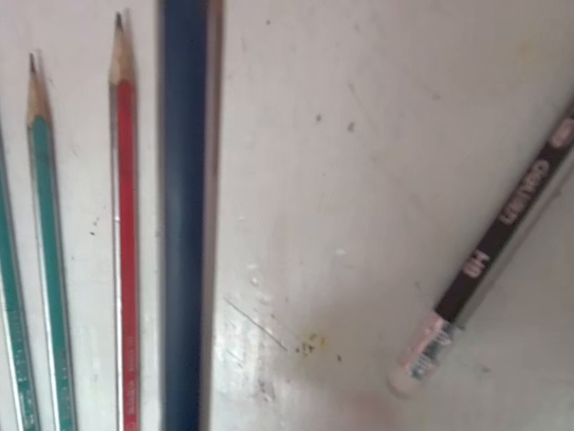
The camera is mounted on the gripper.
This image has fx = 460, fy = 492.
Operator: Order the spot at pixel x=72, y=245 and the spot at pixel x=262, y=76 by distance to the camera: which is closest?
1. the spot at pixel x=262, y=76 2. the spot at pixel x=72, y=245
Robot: 1
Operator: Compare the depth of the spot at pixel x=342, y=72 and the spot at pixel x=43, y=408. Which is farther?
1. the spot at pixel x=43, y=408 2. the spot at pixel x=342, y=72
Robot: 1
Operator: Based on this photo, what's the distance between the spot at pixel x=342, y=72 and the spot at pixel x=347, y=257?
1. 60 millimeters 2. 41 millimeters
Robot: 2
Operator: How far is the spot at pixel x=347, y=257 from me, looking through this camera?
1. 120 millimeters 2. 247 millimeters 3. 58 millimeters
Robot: 1
